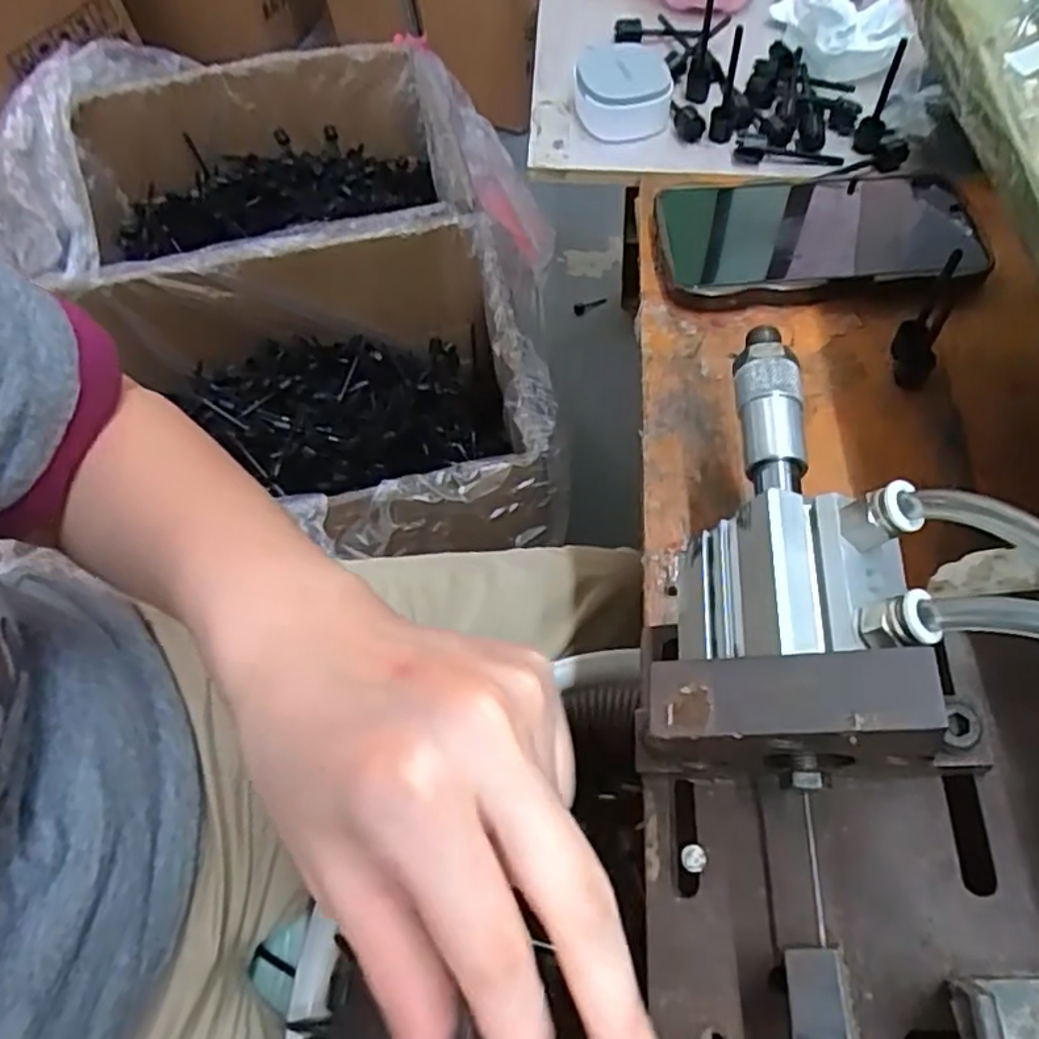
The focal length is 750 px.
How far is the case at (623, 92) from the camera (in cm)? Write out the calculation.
Edge pixels: (623, 43), (623, 143)
Physical size ≈ 5.9 cm
Apparent size = 143 - 43 = 100 px
Distance from the camera = focal length × physical size / apparent size = 750 × 5.9 / 100 = 44.2 cm
